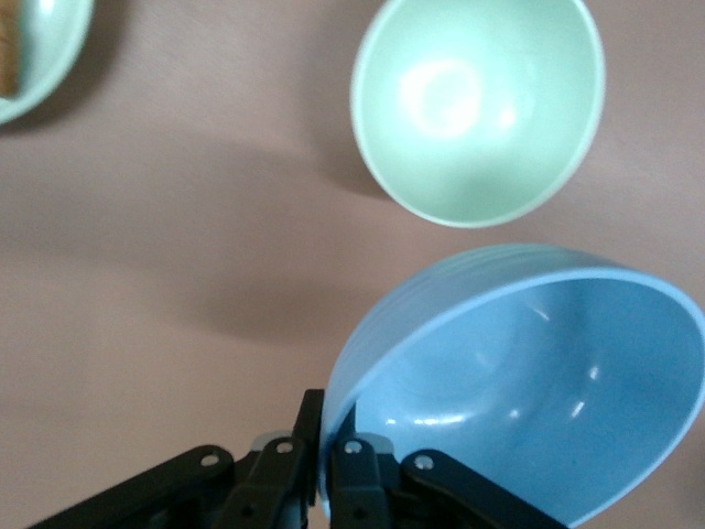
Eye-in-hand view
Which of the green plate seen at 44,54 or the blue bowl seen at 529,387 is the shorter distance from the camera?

The blue bowl.

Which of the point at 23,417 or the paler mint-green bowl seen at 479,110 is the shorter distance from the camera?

The paler mint-green bowl seen at 479,110.

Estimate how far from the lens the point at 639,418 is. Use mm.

168 millimetres.

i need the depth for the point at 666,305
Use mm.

142 millimetres.

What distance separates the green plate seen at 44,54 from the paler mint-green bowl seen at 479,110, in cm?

25.7 centimetres.

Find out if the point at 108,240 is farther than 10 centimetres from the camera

Yes.

